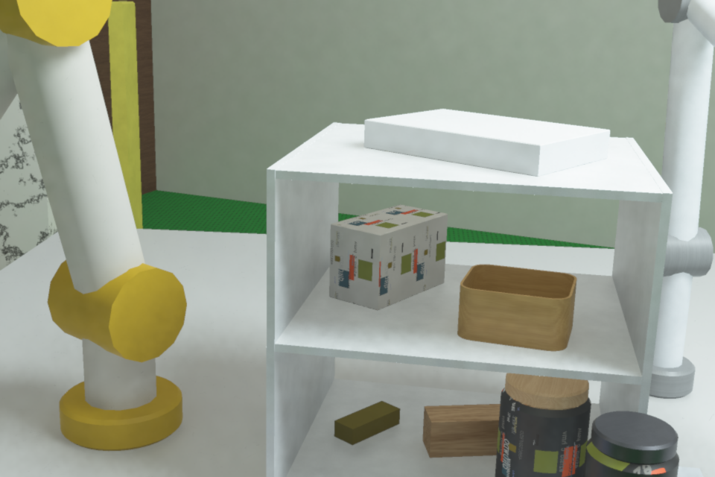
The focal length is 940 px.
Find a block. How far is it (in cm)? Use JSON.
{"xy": [461, 430], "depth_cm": 95.9}
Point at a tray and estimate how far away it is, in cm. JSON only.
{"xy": [515, 310], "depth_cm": 83.4}
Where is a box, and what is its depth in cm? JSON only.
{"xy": [387, 256], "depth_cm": 92.1}
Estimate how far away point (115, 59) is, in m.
2.08
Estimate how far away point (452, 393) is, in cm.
111.5
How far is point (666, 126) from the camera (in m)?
1.09
